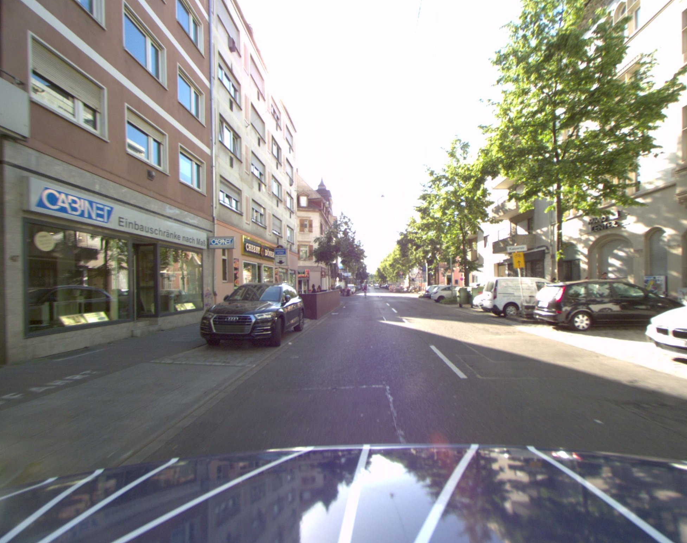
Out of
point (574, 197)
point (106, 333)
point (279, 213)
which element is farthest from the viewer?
point (279, 213)

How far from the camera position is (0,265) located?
6.33 meters

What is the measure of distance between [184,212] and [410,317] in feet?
34.7

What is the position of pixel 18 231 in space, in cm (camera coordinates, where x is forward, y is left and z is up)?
(661, 614, 74)

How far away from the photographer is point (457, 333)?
10.3 meters

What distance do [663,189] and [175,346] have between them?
1903cm

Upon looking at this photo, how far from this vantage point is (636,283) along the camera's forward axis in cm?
1390

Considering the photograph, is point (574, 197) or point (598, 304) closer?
point (598, 304)

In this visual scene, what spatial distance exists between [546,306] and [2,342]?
43.8 ft

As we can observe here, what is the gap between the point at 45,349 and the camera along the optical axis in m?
7.00

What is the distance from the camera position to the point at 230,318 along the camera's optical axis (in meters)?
7.61

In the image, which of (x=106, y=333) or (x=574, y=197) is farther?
(x=574, y=197)

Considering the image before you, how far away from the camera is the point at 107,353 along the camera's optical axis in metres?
8.01

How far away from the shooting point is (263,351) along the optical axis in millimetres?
8306

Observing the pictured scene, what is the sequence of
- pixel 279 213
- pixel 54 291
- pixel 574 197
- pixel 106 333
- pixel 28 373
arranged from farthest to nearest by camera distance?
pixel 279 213 > pixel 574 197 > pixel 54 291 > pixel 106 333 > pixel 28 373

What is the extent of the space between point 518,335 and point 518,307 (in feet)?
13.1

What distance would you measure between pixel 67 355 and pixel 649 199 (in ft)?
69.1

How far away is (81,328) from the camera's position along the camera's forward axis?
8.12 metres

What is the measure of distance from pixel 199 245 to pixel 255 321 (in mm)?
6412

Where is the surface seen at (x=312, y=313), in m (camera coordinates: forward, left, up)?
(14.79, 1.34, -1.94)

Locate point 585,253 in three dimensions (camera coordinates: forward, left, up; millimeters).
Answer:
(17527, -14020, 1023)

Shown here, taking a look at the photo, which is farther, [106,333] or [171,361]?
[106,333]

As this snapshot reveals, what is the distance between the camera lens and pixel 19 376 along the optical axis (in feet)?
20.2
